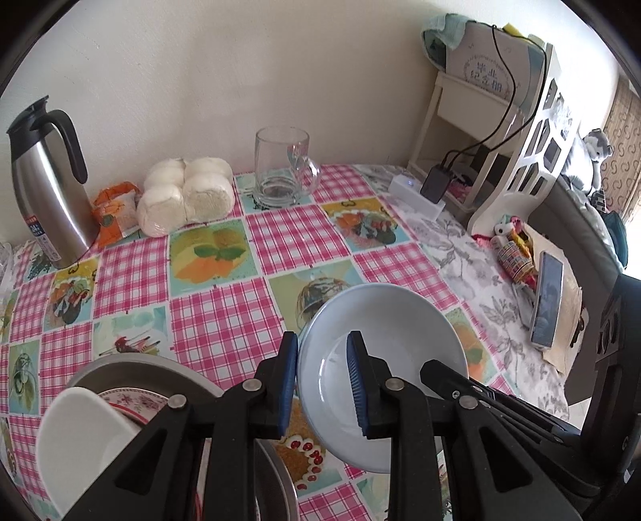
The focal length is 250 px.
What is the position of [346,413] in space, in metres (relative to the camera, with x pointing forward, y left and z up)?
(0.135, -0.017, -0.086)

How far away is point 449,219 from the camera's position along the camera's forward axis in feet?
1.475

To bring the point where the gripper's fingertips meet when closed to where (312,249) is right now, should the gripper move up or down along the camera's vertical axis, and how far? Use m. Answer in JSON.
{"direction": "up", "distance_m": 0.069}

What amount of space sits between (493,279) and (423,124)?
413 mm

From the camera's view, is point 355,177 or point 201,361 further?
point 355,177

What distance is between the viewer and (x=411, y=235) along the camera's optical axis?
1.279 feet

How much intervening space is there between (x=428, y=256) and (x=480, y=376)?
0.202 m

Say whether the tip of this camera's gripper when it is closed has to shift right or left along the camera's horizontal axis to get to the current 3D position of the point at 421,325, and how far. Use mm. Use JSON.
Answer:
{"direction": "right", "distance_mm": 70}

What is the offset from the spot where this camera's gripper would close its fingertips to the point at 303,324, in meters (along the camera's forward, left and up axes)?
(0.135, 0.018, -0.019)

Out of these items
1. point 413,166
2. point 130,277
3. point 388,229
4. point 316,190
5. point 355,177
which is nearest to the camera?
point 130,277

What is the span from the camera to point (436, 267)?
354 mm

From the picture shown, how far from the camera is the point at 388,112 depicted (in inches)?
18.55

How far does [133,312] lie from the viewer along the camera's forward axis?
9.15 inches

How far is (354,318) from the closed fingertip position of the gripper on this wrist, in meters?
0.033

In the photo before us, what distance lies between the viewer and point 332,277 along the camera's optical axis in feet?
1.019

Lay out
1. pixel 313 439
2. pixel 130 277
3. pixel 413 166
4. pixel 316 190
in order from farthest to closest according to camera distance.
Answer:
1. pixel 413 166
2. pixel 316 190
3. pixel 130 277
4. pixel 313 439

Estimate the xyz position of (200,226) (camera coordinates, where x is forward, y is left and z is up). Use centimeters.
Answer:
(33.2, 17.9, 7.3)

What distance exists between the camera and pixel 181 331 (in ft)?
0.770

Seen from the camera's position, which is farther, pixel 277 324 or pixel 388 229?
pixel 388 229

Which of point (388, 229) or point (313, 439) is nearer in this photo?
point (313, 439)

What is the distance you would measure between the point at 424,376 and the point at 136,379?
8.94 inches

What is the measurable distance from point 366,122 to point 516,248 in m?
0.427

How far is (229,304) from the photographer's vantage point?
0.870 feet

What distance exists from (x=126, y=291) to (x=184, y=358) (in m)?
0.131

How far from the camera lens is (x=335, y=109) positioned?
0.432 m

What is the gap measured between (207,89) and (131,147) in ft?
0.575

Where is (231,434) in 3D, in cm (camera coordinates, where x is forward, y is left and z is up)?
(5.6, 2.5, -4.5)
